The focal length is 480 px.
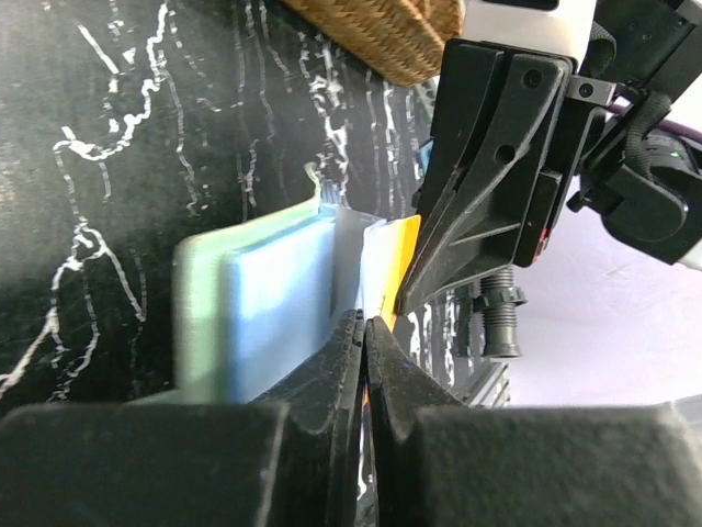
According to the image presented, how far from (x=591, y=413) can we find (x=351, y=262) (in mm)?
125

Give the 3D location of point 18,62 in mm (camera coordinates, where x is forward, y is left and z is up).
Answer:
(144, 98, 60)

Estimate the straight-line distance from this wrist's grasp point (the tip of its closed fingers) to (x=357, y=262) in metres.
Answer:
0.020

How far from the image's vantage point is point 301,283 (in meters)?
0.145

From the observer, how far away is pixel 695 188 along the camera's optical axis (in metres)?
0.266

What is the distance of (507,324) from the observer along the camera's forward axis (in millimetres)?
614

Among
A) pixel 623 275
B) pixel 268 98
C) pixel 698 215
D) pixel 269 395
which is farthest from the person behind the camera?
pixel 623 275

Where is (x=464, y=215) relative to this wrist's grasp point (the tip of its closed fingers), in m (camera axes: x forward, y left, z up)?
(0.055, -0.045, 0.040)

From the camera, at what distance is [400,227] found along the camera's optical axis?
183mm

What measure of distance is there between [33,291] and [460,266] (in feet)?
0.565

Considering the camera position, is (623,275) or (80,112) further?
(623,275)

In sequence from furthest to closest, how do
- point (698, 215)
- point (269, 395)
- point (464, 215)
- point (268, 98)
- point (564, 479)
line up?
point (698, 215) > point (268, 98) > point (464, 215) > point (269, 395) > point (564, 479)

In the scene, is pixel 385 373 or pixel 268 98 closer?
pixel 385 373

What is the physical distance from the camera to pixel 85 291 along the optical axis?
0.515 feet

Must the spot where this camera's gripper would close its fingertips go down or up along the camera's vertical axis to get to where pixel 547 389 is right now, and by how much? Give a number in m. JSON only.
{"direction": "down", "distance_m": 0.190}

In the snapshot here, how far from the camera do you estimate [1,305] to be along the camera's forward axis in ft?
0.443

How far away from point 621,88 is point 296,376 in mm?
255

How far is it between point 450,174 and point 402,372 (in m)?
0.137

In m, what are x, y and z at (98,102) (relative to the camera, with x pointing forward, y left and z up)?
(0.166, 0.087, 0.055)

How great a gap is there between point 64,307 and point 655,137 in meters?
0.315

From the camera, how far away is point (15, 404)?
0.136 m

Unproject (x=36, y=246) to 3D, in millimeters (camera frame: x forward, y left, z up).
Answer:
(145, 94, 5)

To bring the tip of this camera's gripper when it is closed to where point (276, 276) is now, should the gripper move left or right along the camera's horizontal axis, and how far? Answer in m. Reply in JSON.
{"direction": "left", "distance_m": 0.025}

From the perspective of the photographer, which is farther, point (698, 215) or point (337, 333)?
point (698, 215)

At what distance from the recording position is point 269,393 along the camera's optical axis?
8.6cm

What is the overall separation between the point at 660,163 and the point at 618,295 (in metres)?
0.512

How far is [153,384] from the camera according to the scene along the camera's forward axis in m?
0.177
